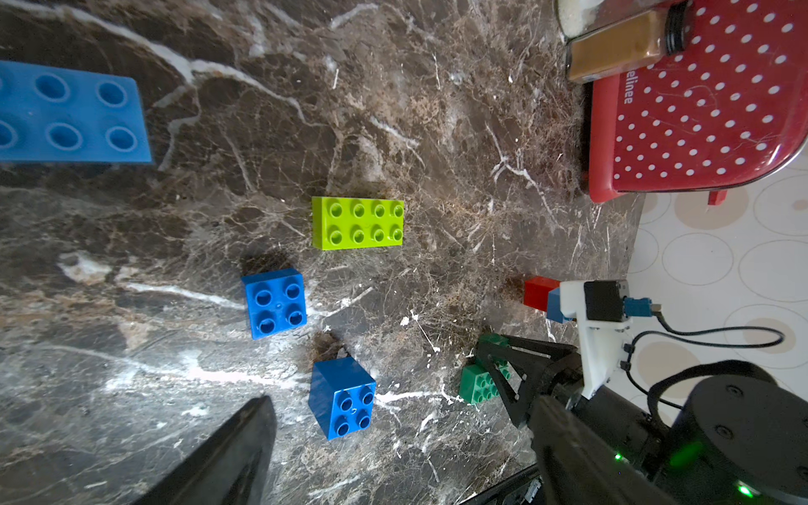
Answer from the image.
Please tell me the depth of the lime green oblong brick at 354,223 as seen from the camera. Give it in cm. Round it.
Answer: 19cm.
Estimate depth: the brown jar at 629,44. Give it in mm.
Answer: 301mm.
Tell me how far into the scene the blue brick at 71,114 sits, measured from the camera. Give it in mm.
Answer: 109mm.
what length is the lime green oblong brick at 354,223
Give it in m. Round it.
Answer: 0.07m.
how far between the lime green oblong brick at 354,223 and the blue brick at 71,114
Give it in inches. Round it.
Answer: 5in.
